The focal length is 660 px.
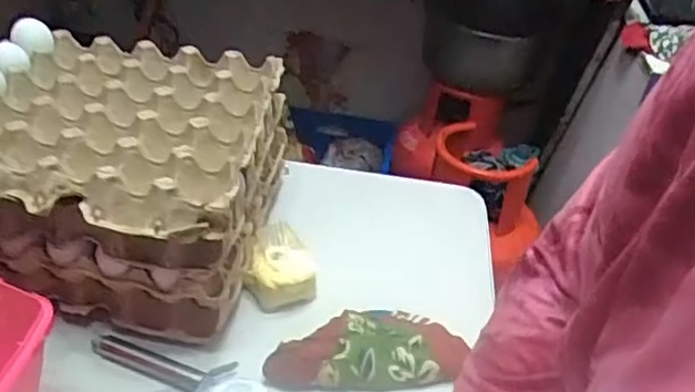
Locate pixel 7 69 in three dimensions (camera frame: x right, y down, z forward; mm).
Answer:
(-325, -121, 627)

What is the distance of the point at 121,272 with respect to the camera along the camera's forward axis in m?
0.570

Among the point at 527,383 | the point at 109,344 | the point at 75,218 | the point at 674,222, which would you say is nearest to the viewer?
the point at 674,222

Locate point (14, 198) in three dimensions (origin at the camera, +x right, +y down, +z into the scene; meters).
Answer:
(-0.264, 0.002, 0.518)

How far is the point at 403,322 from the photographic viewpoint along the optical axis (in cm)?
64.9

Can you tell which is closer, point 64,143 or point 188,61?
point 64,143

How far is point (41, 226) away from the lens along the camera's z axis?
0.551 meters

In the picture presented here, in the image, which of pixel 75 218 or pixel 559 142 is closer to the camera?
pixel 75 218

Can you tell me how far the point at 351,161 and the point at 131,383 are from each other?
116.3cm

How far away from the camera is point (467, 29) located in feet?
4.308

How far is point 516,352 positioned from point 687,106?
7.77 inches

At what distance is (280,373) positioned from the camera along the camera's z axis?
58.3cm

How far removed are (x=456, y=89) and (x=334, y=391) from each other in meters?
1.048

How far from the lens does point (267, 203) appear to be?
751 mm

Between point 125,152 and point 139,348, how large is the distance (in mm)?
185

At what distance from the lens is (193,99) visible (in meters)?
0.644

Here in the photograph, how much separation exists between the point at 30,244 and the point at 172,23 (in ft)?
4.229

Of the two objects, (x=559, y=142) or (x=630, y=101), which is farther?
(x=559, y=142)

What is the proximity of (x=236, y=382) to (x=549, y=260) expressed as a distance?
31.3cm

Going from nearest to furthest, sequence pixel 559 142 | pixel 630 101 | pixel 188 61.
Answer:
pixel 188 61, pixel 630 101, pixel 559 142

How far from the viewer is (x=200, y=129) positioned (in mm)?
576

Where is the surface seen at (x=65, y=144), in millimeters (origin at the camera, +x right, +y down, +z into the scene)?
(-234, -43, 545)

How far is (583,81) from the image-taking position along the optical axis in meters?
1.423
